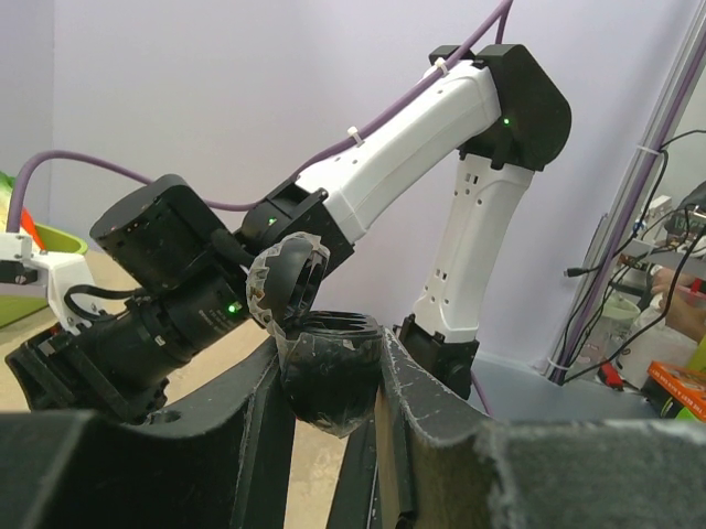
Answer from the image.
| distance camera to the surface at column 223, row 248 | 0.288 meters. |
| distance camera to the surface at column 576, row 348 | 0.754 meters. |
| distance camera to the surface at column 412, row 272 | 0.786 meters. |
| distance camera to the surface at column 600, row 312 | 0.743 meters. |
| distance camera to the surface at column 452, row 211 | 0.445 meters. |
| distance camera to the surface at column 190, row 233 | 0.278 meters. |
| the surface at column 576, row 348 ↔ the surface at column 190, row 233 distance | 0.704 meters. |
| the surface at column 482, row 223 camera range | 0.422 meters. |
